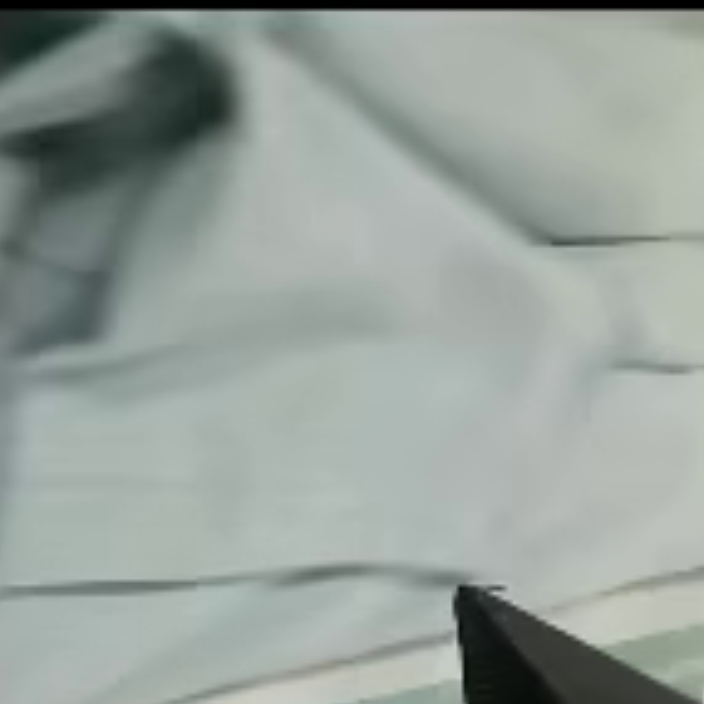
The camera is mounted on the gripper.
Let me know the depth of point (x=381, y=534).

approx. 35.6 centimeters

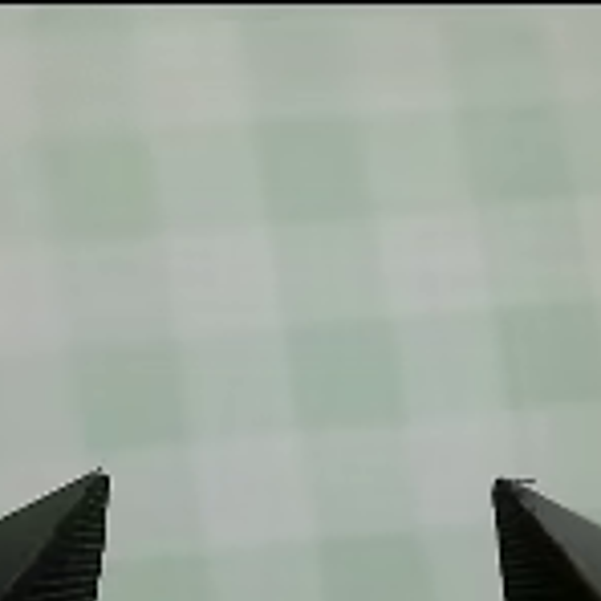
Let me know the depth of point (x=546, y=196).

approx. 37.2 centimeters

